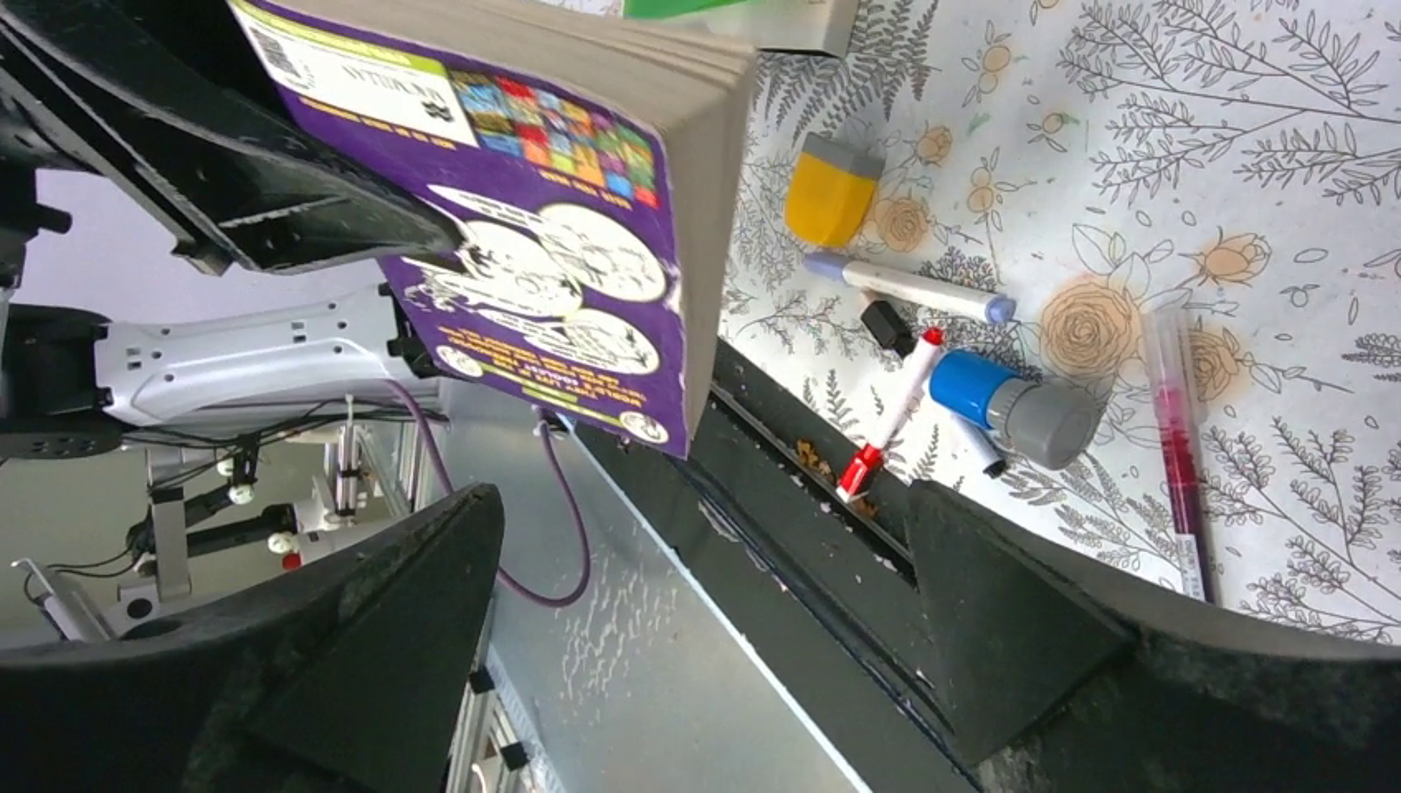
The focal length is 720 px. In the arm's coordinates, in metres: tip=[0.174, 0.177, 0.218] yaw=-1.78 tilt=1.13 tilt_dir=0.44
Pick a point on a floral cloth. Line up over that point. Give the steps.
Floral cloth: at (1140, 152)
Where the gripper would land: (1134, 427)
Error right in the image: about -0.001 m
Error up in the image: about 0.106 m
Image right, in the arm's axes = (cos(yaw), sin(yaw)) = (cos(-1.78), sin(-1.78)) = (-0.208, -0.978)
Image up, in the arm's axes = (-sin(yaw), cos(yaw)) = (0.978, -0.208)
Move = error right * image right + error up * image up = -0.001 * (-0.208, -0.978) + 0.106 * (0.978, -0.208) = (0.104, -0.021) m
Goal = tip + move = (0.174, 0.177) + (0.104, -0.021) = (0.278, 0.156) m
Distance to move = sqrt(0.104^2 + (-0.021)^2) = 0.106 m
Lined up before moving (within 0.02 m)? 0.106 >= 0.02, so no
